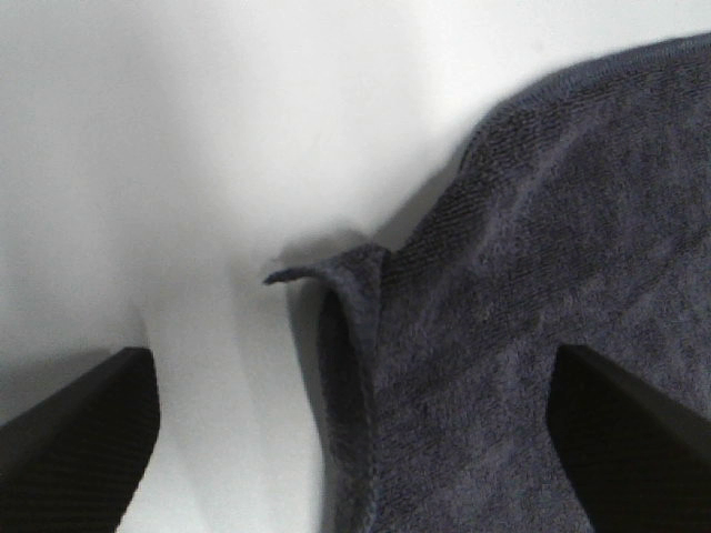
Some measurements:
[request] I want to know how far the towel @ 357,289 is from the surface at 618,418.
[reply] ~0.060m.
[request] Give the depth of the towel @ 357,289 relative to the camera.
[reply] ~0.131m.
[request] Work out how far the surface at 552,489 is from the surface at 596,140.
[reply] ~0.119m.
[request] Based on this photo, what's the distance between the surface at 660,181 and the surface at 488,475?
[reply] ~0.123m.
